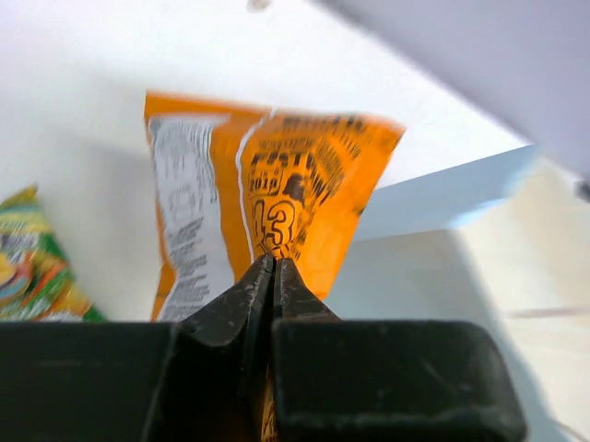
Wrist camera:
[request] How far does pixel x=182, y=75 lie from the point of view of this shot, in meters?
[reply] 0.428m
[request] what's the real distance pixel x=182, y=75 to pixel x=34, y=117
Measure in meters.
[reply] 0.162m
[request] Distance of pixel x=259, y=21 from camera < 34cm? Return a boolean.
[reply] false
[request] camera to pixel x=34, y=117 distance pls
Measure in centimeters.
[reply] 35.7cm
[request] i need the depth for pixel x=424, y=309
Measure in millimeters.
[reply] 281mm
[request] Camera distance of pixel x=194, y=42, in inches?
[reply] 17.3in
